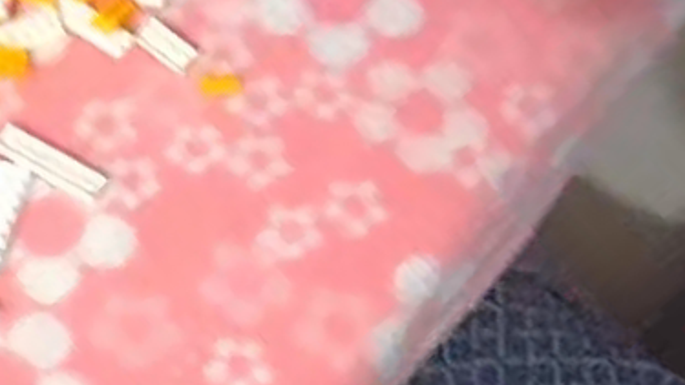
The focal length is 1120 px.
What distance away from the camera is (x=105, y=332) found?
11.33 inches

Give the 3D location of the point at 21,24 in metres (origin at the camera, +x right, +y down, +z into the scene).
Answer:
(-0.091, -0.048, 0.311)

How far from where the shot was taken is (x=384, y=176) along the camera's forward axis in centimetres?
31.3

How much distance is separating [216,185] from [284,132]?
2.4cm

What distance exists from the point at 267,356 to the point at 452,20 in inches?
4.39

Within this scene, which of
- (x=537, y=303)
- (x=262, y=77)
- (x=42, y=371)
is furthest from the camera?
(x=537, y=303)

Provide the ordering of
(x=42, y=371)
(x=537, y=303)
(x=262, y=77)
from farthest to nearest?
1. (x=537, y=303)
2. (x=262, y=77)
3. (x=42, y=371)

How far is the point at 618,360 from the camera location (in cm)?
55.0

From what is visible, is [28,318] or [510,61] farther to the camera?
[510,61]

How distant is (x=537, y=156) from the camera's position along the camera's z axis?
13.07 inches

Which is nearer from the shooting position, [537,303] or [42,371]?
[42,371]

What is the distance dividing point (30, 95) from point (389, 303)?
0.115m

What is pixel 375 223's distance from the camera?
30.8cm

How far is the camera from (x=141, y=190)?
30.3 centimetres

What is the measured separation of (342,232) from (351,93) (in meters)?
0.042

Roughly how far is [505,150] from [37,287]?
0.135m

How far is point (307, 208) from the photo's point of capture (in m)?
0.307

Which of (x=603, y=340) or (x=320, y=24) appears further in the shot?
(x=603, y=340)

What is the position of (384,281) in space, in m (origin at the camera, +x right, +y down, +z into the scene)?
(0.011, 0.024, 0.304)

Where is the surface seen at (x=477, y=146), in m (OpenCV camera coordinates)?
(0.037, -0.012, 0.323)

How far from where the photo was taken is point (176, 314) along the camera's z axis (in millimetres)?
292

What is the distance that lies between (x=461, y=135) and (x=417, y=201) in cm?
2.5

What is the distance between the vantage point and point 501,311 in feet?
1.786
